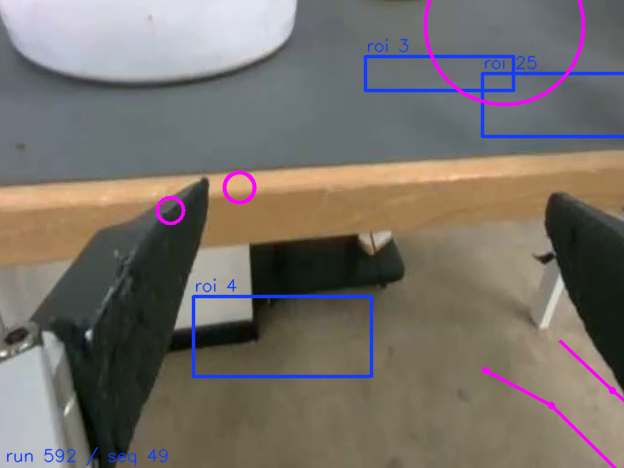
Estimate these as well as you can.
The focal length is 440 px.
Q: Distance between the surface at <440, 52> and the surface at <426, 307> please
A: 97.7 cm.
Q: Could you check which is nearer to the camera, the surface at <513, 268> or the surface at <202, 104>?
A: The surface at <202, 104>.
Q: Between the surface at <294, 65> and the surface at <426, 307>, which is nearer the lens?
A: The surface at <294, 65>.
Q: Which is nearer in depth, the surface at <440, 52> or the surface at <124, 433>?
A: The surface at <124, 433>.
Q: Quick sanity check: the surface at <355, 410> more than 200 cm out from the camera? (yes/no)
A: No.
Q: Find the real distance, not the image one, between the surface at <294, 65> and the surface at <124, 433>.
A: 25.3 cm.
